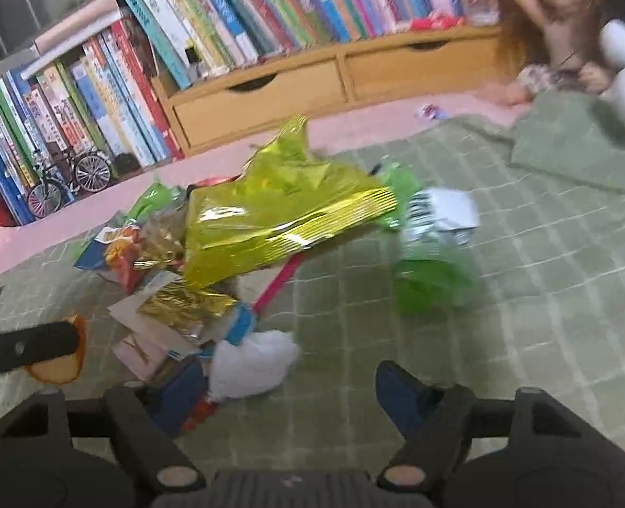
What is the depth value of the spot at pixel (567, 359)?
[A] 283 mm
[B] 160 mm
B
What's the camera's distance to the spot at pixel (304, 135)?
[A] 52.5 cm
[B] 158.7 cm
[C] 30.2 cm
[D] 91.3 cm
C
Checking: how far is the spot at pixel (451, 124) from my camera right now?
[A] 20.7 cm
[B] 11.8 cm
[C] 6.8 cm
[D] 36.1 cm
D
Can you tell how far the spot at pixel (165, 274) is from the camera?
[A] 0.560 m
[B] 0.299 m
B
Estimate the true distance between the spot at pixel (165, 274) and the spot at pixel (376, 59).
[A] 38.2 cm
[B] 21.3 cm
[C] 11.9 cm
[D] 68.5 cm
A
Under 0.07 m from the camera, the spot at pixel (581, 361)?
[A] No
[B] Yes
A
